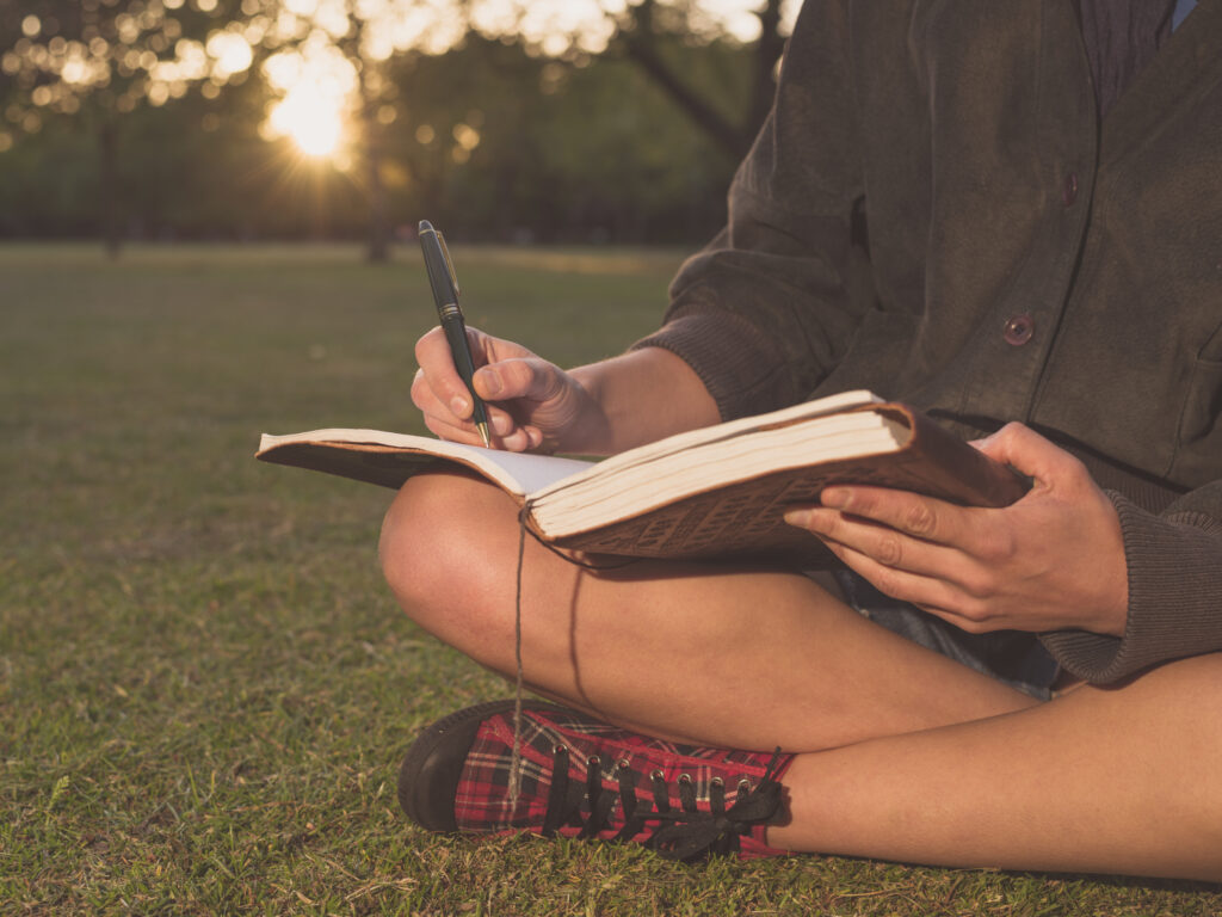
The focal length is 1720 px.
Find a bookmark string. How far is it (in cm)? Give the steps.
Pixel: (517, 662)
Edges: (512, 816), (526, 500)
Apparent size = √((526 - 512)² + (816 - 500)²) = 316 px
Actual size ≈ 13.7 cm
Depth = focal length · actual size / apparent size = 1720 · 13.7 / 316 = 74.6 cm
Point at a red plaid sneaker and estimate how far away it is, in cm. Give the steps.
Pixel: (590, 781)
Edges: (406, 763), (779, 807)
Apparent size = √((779 - 406)² + (807 - 763)²) = 376 px
Actual size ≈ 16.6 cm
Depth = focal length · actual size / apparent size = 1720 · 16.6 / 376 = 75.9 cm
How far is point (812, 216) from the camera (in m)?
0.878
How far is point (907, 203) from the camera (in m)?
0.837
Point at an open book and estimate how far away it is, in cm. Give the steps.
Pixel: (690, 477)
Edges: (261, 459), (1013, 477)
Apparent size = √((1013 - 261)² + (477 - 459)²) = 752 px
Actual size ≈ 26.7 cm
Depth = focal length · actual size / apparent size = 1720 · 26.7 / 752 = 61.1 cm
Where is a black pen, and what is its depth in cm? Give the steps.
Pixel: (451, 315)
Edges: (424, 220), (491, 448)
Apparent size = √((491 - 424)² + (448 - 220)²) = 238 px
Actual size ≈ 11.0 cm
Depth = focal length · actual size / apparent size = 1720 · 11.0 / 238 = 79.5 cm
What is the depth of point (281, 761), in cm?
85.4
